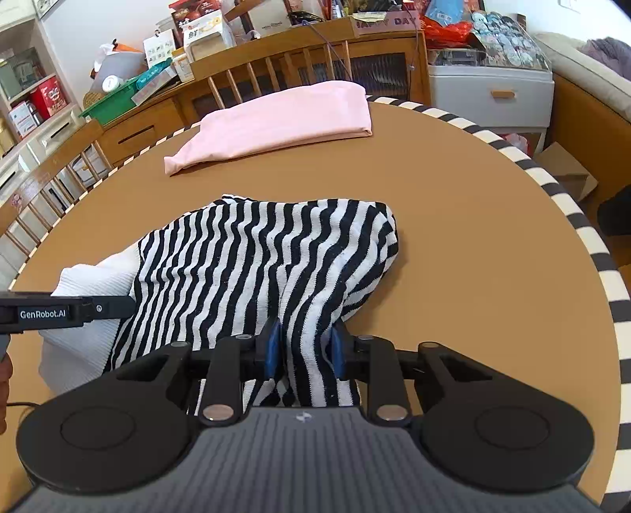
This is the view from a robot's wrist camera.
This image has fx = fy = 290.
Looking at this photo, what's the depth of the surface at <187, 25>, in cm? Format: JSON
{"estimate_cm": 62.9}

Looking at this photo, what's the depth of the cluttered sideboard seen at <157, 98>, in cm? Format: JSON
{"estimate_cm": 75.2}

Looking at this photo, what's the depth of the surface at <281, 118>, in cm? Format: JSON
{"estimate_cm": 39.4}

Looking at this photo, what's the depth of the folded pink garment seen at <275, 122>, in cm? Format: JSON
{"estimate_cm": 39.2}

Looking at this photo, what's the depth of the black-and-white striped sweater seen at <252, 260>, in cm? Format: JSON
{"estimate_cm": 20.0}

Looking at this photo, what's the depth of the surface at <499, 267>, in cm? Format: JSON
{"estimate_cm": 17.2}

